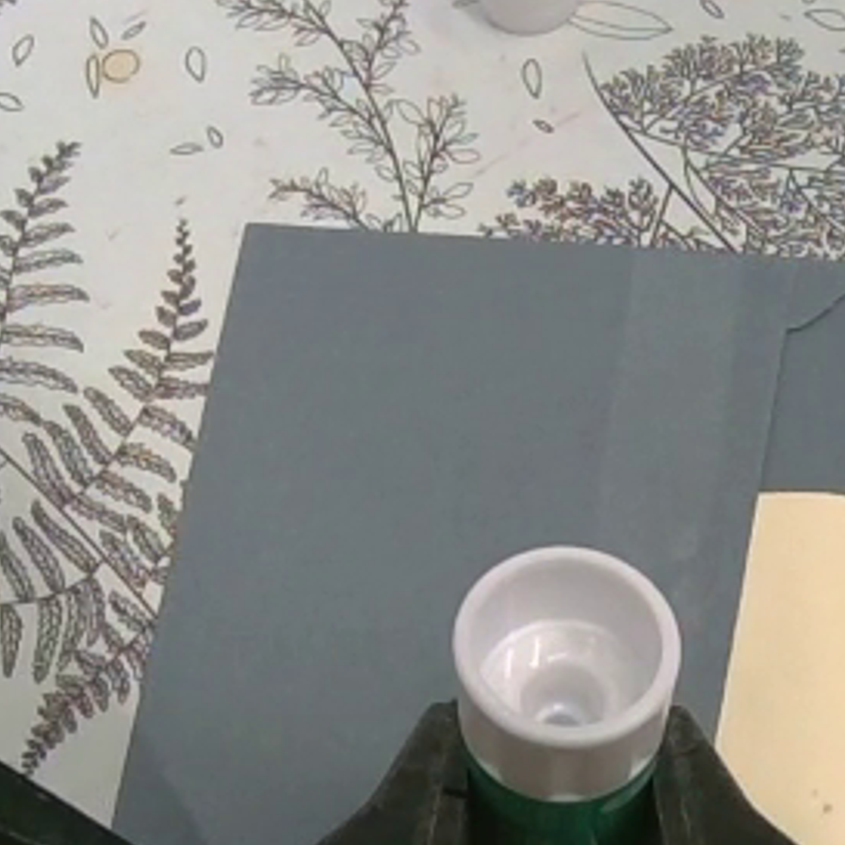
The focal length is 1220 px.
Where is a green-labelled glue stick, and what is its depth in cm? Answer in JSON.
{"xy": [567, 642], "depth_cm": 10.6}
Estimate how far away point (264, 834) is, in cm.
17.2
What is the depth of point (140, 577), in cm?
18.7
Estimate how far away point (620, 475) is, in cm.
19.1
